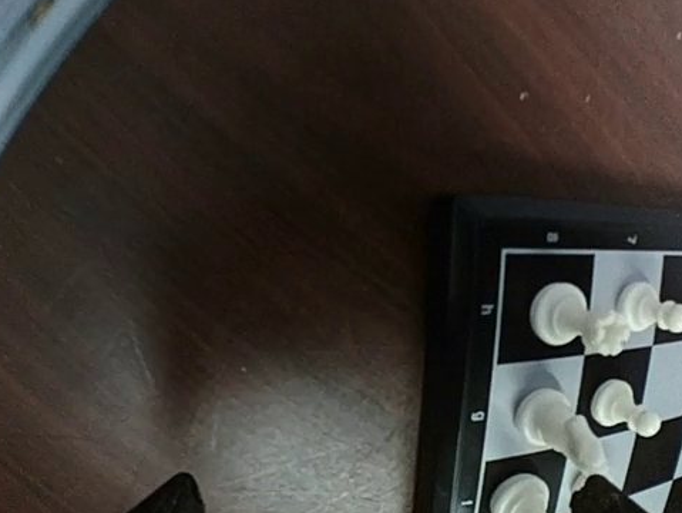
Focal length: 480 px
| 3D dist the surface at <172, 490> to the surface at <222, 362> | 5.0 cm. |
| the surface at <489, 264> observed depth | 12.3 cm. |
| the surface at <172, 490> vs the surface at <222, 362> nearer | The surface at <172, 490>. |
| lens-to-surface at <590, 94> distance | 14.0 cm. |
